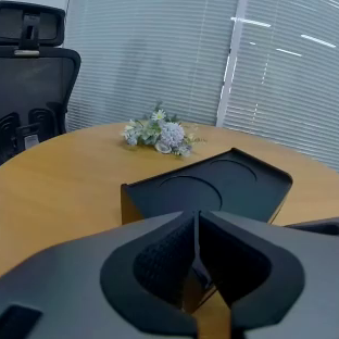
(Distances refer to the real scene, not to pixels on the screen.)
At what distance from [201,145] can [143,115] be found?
46.8 centimetres

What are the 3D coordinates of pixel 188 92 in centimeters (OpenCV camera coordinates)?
(8.3, -35.8, 71.0)

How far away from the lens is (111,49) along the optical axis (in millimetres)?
715

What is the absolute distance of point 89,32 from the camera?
696 millimetres

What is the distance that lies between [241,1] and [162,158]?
73.8 centimetres

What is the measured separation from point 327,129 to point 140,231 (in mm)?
925

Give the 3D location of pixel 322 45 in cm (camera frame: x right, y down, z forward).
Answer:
(65.5, -51.1, 39.2)

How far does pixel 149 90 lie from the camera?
30.13 inches

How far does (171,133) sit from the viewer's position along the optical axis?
0.383 metres

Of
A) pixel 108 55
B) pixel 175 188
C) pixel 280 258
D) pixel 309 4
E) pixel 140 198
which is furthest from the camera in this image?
pixel 108 55

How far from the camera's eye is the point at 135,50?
2.242 ft

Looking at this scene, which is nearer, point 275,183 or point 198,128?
point 275,183

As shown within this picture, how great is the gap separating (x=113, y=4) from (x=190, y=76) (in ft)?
1.949

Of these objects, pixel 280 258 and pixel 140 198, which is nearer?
pixel 280 258

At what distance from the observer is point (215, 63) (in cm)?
60.4

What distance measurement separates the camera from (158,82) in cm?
72.9

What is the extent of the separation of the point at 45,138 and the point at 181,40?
804 millimetres

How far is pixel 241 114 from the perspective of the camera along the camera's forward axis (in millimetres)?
676

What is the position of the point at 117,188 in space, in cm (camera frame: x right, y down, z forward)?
(-9.1, 3.4, 28.7)

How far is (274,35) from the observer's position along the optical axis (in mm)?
454

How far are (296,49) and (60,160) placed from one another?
92.1cm

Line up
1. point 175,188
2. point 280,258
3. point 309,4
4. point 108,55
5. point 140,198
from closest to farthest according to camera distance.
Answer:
point 280,258
point 140,198
point 175,188
point 309,4
point 108,55
